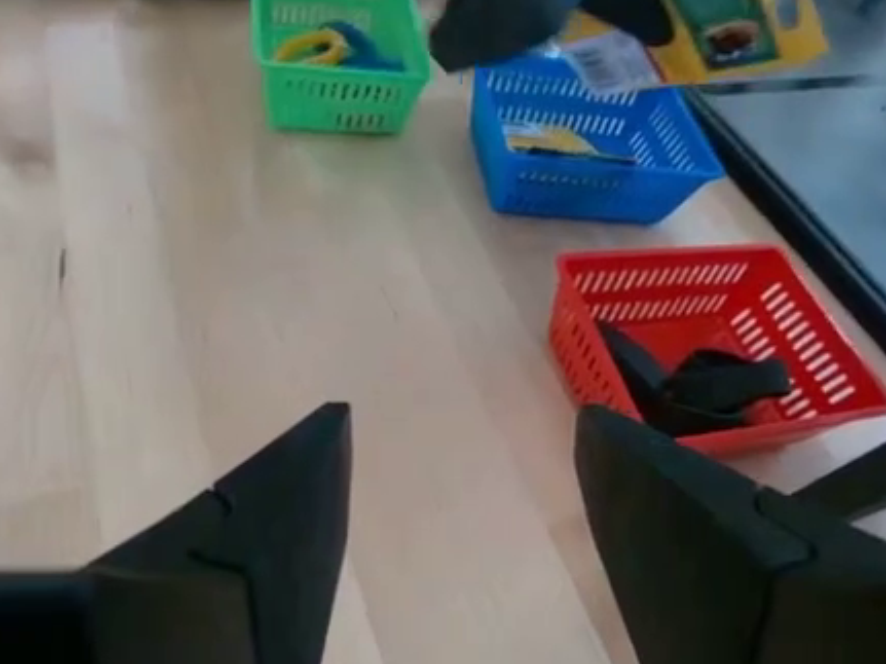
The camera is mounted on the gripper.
* **L/R offset from the gripper to the red basket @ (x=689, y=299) (inches; positive means right):** +6.2
* **remaining stroke from the jaw tips to the red basket (inches):** 11.2
